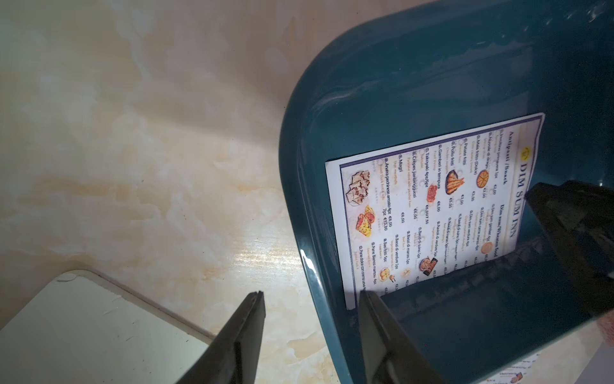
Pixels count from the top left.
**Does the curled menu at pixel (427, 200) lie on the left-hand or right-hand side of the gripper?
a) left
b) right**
b

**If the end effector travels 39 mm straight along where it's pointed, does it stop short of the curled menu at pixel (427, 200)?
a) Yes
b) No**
a

